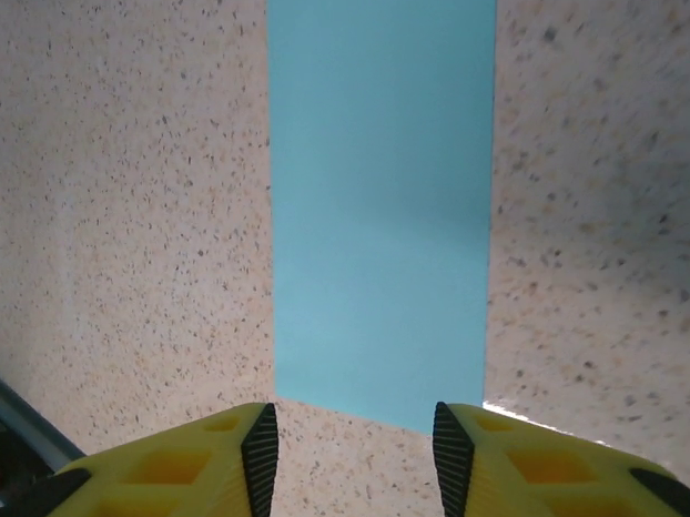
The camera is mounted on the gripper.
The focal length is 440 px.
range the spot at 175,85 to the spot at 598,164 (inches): 7.9
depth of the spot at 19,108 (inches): 13.0
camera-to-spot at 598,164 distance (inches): 4.9
